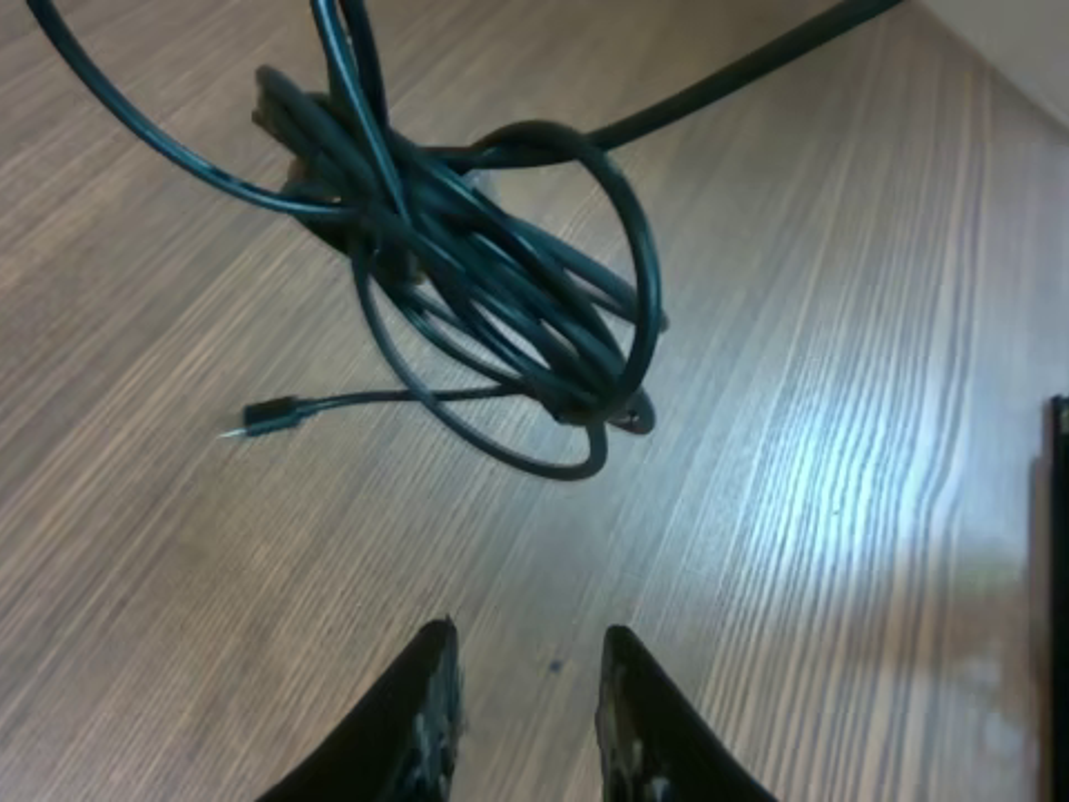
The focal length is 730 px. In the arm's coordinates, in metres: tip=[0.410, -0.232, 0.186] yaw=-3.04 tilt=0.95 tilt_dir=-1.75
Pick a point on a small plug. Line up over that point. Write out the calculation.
Small plug: pixel (272, 415)
Going straight down, the gripper lands at: (337, 710)
Gap right in the image ≈ -0.040 m
Gap up in the image ≈ 0.111 m
Image right, in the arm's axes = (cos(yaw), sin(yaw)) = (cos(-3.04), sin(-3.04)) = (-0.995, -0.101)
Image up, in the arm's axes = (-sin(yaw), cos(yaw)) = (0.101, -0.995)
Move = gap right · image right + gap up · image up = -0.040 · (-0.995, -0.101) + 0.111 · (0.101, -0.995) = (0.051, -0.106) m
New position = tip + move = (0.410, -0.232) + (0.051, -0.106) = (0.461, -0.338) m
Length of the move = √(0.051² + (-0.106)²) = 0.118 m
Lined up to begin with (within 0.02 m)? 0.118 ≥ 0.02, so no
